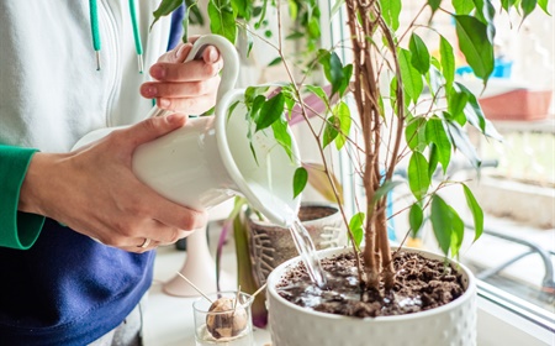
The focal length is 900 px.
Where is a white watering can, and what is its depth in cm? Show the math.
Position in the image: (217, 153)
Edge pixels: (101, 129), (299, 198)
Apparent size = √((299 - 101)² + (198 - 129)²) = 210 px
Actual size ≈ 21.4 cm
Depth = focal length · actual size / apparent size = 900 · 21.4 / 210 = 91.7 cm
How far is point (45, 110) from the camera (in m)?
1.101
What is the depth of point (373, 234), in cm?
90.1
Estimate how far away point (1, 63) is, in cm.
106.9
